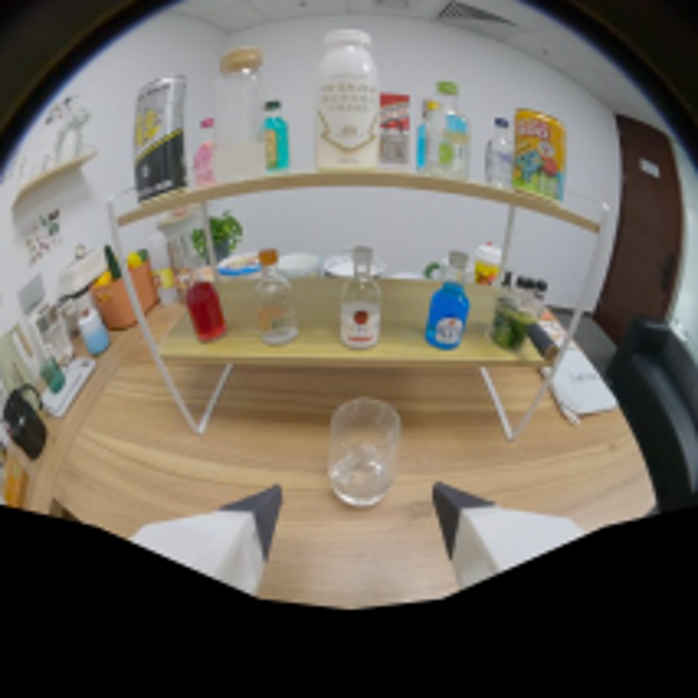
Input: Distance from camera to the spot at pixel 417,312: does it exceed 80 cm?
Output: nope
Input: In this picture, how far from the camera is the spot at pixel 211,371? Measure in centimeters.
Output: 49.6 cm
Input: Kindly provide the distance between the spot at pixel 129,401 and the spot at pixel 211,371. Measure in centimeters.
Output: 18.7 cm
